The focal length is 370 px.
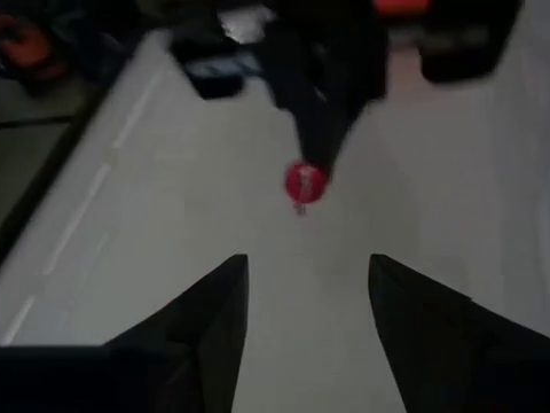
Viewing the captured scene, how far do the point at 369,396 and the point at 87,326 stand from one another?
296mm

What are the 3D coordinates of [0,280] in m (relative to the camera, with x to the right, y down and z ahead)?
(-0.357, 0.096, 0.481)

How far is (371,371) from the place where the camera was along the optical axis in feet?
0.93

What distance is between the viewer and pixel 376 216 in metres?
0.36

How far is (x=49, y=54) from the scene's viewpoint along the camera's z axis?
240.5 cm

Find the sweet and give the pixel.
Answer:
[304,181]

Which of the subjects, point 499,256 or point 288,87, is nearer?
point 288,87

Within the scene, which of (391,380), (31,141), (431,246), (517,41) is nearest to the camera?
(391,380)

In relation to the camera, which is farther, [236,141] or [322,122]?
[236,141]

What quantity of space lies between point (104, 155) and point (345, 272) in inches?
16.36

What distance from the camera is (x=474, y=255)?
1.014 feet

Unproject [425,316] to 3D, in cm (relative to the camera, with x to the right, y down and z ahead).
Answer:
(3.0, 2.2, 7.3)

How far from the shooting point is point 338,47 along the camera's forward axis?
0.20 m

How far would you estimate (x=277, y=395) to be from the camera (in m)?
0.30

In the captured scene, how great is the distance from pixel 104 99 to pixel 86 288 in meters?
0.37

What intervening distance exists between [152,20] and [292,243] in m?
0.60

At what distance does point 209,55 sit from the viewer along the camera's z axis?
9.14 inches

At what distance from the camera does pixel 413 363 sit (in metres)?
0.08
